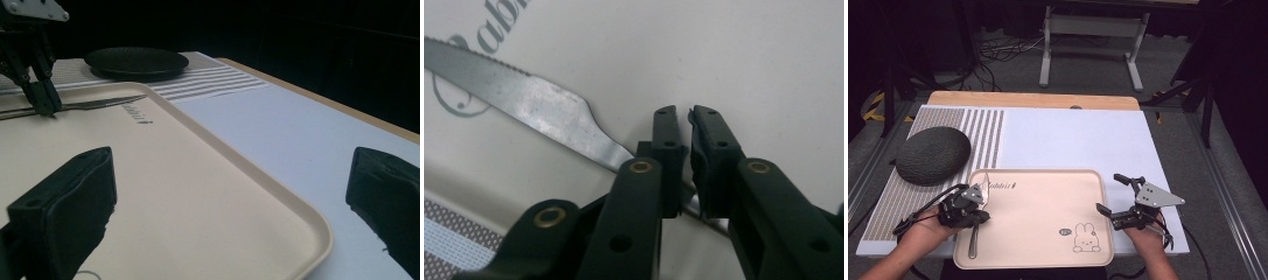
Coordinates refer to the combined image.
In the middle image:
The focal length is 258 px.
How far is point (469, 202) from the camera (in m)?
0.106
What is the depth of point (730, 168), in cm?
7.7
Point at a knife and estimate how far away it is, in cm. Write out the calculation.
Position in the image: (527, 105)
Opposite edges: (513, 116), (535, 77)
Apparent size = √((535 − 513)² + (116 − 77)²) = 45 px
Real size ≈ 2.0 cm
Distance = focal length × real size / apparent size = 258 × 2.0 / 45 = 11.5 cm
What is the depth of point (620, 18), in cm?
12.0
